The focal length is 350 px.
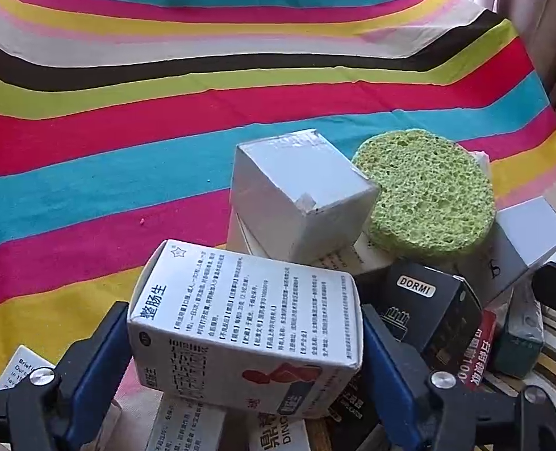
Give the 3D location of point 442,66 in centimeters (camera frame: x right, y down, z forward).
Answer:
(30.0, -27.6, 52.9)

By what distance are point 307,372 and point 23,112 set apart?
11.80 inches

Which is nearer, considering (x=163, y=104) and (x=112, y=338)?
(x=112, y=338)

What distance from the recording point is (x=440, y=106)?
0.43 meters

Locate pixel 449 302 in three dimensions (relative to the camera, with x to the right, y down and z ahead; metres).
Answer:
(0.066, 0.029, 0.120)

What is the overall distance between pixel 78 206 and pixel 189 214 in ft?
0.24

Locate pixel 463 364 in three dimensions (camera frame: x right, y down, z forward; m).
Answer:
(0.091, 0.067, 0.143)

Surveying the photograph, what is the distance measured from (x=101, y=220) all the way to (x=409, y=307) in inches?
6.96

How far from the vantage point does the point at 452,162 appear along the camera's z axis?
0.17m

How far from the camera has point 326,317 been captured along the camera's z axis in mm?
104

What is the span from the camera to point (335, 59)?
0.45m

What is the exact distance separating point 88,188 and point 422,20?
660 millimetres

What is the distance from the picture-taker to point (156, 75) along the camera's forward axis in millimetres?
324

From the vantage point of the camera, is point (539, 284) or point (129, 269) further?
point (129, 269)

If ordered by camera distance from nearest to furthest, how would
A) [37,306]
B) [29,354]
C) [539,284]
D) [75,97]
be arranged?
[29,354], [539,284], [37,306], [75,97]

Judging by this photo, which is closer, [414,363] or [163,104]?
[414,363]

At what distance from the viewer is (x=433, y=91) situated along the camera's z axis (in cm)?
46.6

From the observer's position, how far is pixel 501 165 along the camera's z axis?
1.213 feet

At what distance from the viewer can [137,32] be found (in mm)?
381

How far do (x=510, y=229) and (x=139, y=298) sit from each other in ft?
0.57

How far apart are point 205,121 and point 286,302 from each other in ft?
0.72

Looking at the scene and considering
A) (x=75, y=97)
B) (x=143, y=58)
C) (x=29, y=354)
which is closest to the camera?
(x=29, y=354)

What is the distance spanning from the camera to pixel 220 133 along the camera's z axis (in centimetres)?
27.5
